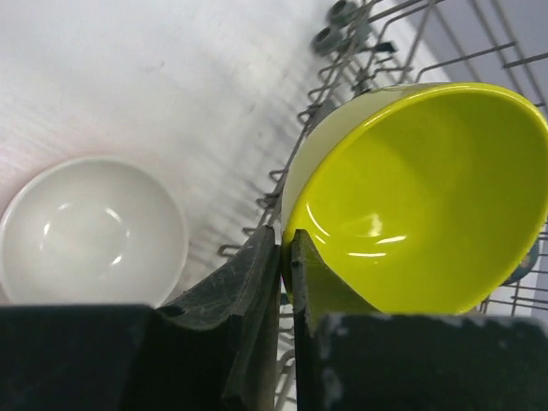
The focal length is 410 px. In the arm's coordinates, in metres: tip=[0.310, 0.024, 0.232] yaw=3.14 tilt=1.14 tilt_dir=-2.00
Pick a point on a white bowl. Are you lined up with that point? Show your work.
White bowl: pixel (92, 233)
Where the gripper would land if lowered vertically: (103, 230)
Gap right in the picture ≈ -0.008 m
Gap up in the picture ≈ -0.003 m
Picture right, in the arm's axes = (cos(yaw), sin(yaw)) = (cos(3.14), sin(3.14)) = (-1.000, 0.002)
Picture up, in the arm's axes = (-sin(yaw), cos(yaw)) = (-0.002, -1.000)
Move = gap right × picture right + gap up × picture up = -0.008 × (-1.000, 0.002) + (-0.003) × (-0.002, -1.000) = (0.008, 0.003) m
New position = tip + move = (0.310, 0.024) + (0.008, 0.003) = (0.318, 0.027) m
Distance to move = √(0.008² + 0.003²) = 0.009 m
Lined up (within 0.02 m)? 0.009 < 0.02, so yes
